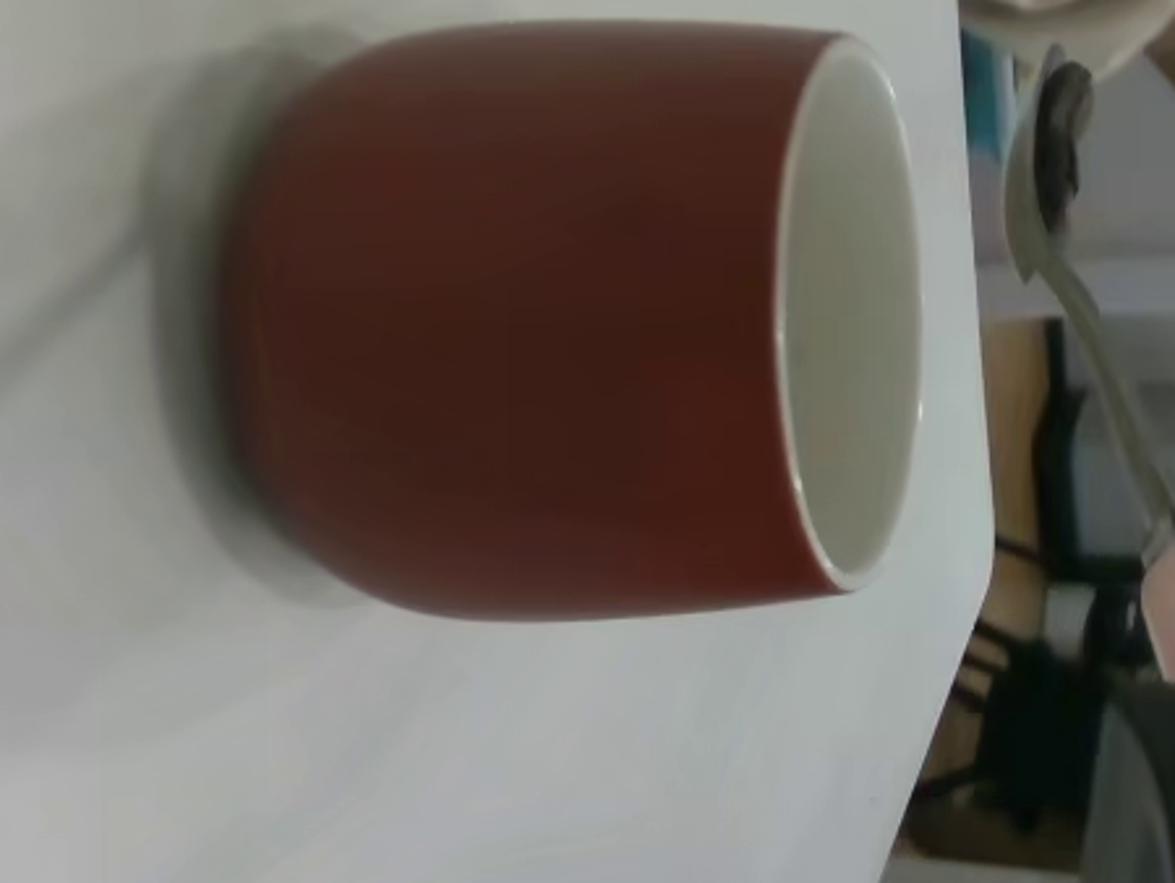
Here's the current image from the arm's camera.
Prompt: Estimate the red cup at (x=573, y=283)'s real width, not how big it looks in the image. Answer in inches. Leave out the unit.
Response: 4.4

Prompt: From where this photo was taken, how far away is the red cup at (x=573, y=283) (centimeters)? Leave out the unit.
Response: 20.8

